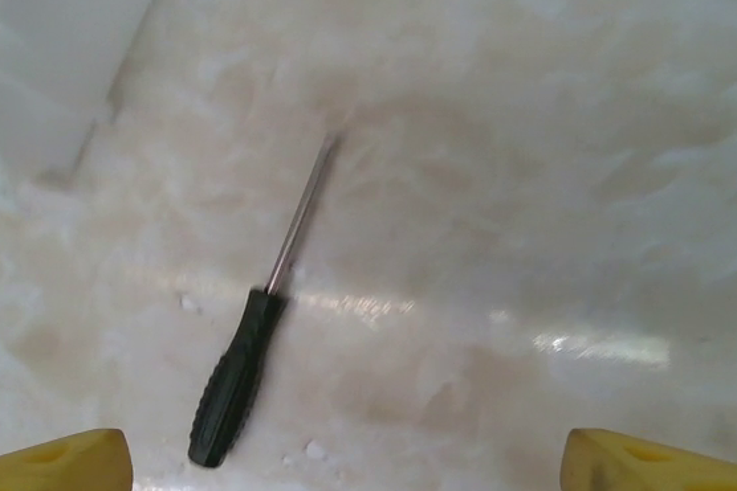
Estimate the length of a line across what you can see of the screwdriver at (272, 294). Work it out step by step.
True size ~ 14.5 cm
Opposite edges: (200, 463), (341, 135)
Size in pixels = sqrt((341 - 200)**2 + (463 - 135)**2) = 357 px
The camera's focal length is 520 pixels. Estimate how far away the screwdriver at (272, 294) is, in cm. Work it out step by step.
Distance from the camera = focal length * true size / size in pixels = 520 * 14.5 / 357 = 21.1 cm
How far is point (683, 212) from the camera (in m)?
0.193
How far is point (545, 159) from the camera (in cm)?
20.4
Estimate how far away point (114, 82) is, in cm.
24.6
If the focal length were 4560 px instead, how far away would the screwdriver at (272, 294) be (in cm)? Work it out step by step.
Distance from the camera = focal length * true size / size in pixels = 4560 * 14.5 / 357 = 185.2 cm
